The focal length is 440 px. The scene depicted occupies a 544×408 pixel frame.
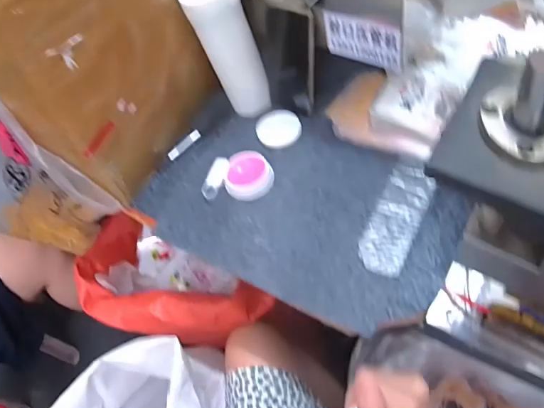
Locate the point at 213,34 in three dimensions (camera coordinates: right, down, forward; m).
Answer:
(-0.073, -0.203, 0.495)

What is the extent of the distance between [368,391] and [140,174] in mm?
419

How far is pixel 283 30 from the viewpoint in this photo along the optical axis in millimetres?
579

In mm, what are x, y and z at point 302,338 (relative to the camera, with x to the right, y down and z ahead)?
(49, 226, 714)

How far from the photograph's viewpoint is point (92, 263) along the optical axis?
0.73 m

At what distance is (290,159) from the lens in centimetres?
56.4

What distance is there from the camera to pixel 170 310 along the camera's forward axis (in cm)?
66.1

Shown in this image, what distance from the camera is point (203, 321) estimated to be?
648mm

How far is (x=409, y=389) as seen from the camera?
0.949ft

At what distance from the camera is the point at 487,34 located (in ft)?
1.68

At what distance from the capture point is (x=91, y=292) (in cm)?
69.2

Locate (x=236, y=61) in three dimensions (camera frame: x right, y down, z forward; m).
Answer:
(-0.048, -0.183, 0.544)

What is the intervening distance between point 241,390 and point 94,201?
1.070 ft

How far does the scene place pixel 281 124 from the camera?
1.895 feet

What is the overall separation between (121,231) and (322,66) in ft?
1.59

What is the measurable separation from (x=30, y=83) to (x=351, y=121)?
39.0cm
